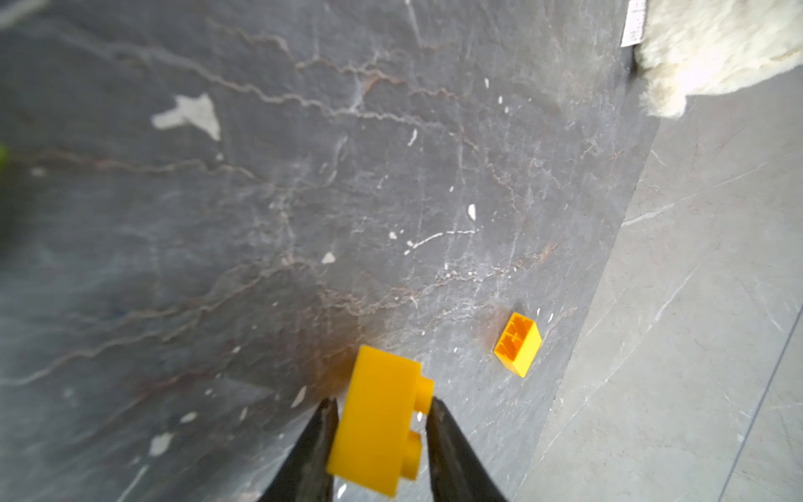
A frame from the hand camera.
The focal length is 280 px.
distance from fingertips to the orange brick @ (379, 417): 15 mm
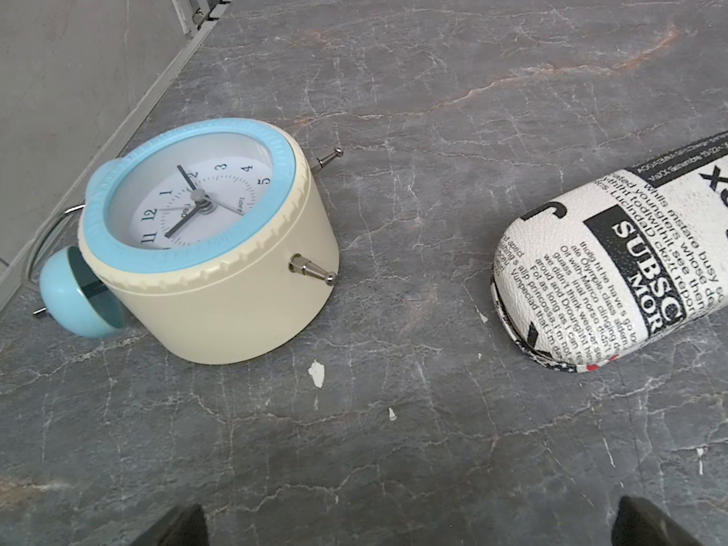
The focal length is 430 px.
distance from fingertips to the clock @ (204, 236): 113 mm
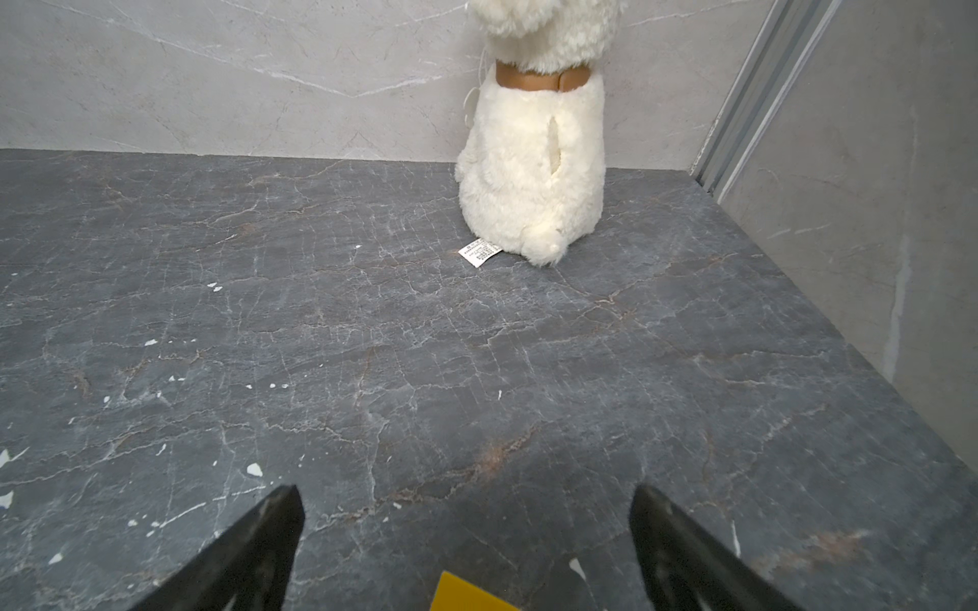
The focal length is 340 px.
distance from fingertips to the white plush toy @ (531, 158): 211 mm
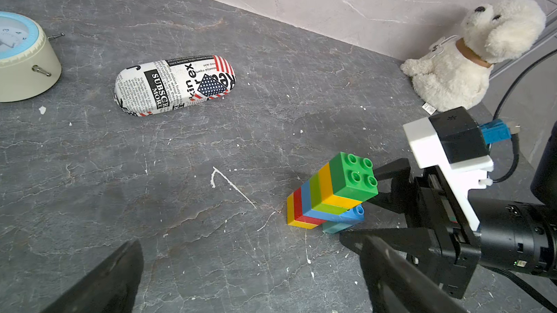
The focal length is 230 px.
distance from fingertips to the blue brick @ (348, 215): 181 mm
